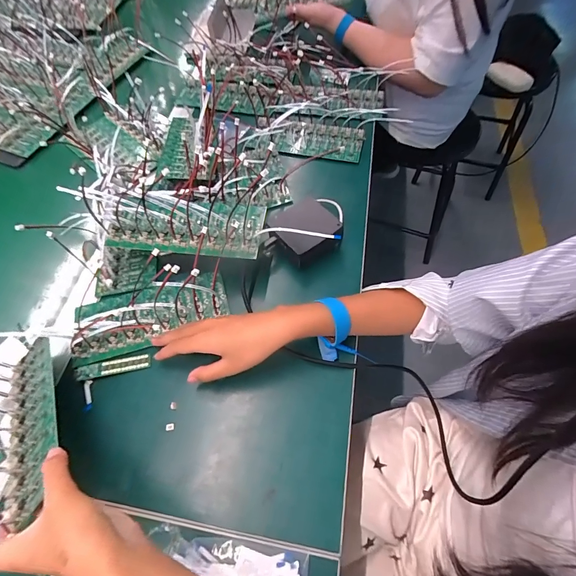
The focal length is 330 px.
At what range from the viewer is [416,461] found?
1.403 ft

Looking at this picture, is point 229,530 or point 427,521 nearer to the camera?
point 229,530

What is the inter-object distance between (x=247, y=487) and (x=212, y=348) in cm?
14.3

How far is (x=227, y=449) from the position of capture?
35.6 centimetres

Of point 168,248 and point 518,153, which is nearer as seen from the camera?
point 168,248

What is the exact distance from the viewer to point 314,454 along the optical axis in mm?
356

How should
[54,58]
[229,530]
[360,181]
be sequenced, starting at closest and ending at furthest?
[229,530] < [360,181] < [54,58]

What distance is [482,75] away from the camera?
30.56 inches

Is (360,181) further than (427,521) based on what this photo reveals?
Yes

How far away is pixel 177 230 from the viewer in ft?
1.406

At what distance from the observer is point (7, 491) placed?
0.980ft

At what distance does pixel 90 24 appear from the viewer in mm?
792

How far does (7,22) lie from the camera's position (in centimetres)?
67.6

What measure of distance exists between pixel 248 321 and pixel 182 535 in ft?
0.683

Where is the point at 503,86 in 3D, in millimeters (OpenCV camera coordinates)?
(651, -607, 1006)

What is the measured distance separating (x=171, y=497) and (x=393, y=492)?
263 millimetres

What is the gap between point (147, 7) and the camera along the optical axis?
1.040 meters

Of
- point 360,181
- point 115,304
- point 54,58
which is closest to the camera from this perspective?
point 115,304

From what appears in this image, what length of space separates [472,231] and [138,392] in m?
1.556

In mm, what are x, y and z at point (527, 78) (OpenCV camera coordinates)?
(725, -635, 1011)

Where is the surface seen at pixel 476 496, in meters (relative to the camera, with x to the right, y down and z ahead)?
(0.207, 0.228, 0.365)

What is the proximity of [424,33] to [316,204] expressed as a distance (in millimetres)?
411

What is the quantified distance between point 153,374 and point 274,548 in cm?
22.2
